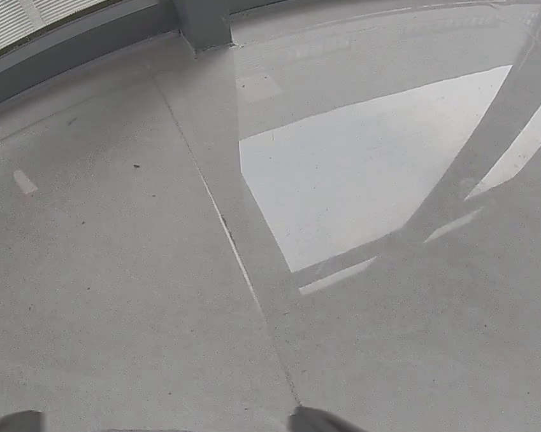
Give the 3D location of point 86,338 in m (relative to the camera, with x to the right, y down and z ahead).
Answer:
(-0.175, 0.121, 0.273)

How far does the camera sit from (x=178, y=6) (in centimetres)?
45.7

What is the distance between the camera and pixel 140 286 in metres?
0.305

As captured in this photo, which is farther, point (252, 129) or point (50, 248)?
point (252, 129)

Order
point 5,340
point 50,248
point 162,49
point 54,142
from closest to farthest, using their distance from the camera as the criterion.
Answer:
point 5,340 → point 50,248 → point 54,142 → point 162,49

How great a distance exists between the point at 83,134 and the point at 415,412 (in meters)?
0.505

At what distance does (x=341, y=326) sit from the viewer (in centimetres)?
30.5

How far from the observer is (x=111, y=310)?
29.1 cm

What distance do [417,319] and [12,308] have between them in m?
0.426

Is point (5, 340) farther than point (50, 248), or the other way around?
point (50, 248)

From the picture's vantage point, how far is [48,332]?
27.2 centimetres

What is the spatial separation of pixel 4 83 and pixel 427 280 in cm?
68.4

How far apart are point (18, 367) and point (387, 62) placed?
0.627m

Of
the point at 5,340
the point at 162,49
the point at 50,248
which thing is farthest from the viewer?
the point at 162,49

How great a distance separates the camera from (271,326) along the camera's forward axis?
301 millimetres

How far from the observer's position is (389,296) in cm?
32.1

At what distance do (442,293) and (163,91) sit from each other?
0.427 metres

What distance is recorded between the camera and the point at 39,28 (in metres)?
0.453

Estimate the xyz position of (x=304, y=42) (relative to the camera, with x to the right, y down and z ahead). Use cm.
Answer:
(6.5, -26.7, 50.6)

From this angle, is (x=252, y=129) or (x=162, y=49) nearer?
(x=252, y=129)

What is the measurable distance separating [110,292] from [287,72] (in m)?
0.377

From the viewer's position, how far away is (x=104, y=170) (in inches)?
14.73

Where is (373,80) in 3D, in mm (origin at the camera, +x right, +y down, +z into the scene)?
(150, -187, 466)
